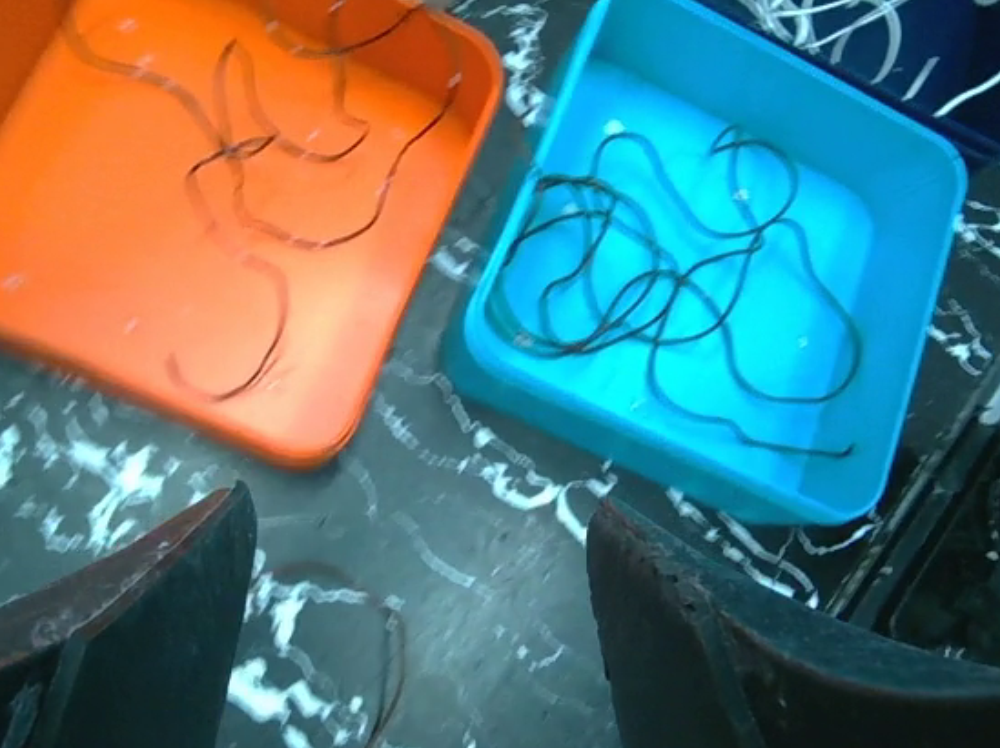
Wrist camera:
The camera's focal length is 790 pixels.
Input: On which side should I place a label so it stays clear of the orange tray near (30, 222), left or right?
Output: right
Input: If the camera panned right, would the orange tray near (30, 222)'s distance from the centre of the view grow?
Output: yes
